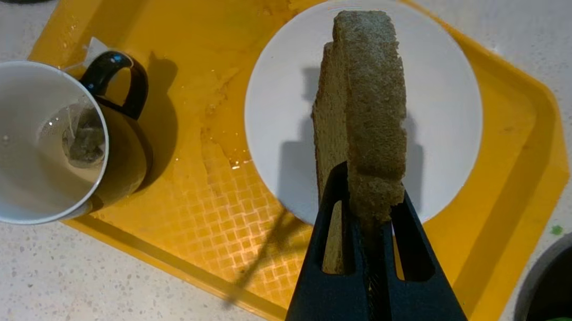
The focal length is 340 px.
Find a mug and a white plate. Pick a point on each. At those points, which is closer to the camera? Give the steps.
Mug: pixel (42, 143), depth ≈ 24.1 cm
White plate: pixel (444, 106), depth ≈ 29.3 cm
Compare the depths: 24.1 < 29.3
Closer: mug
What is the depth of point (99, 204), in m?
0.214
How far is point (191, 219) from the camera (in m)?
0.289
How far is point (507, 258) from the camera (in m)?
0.293
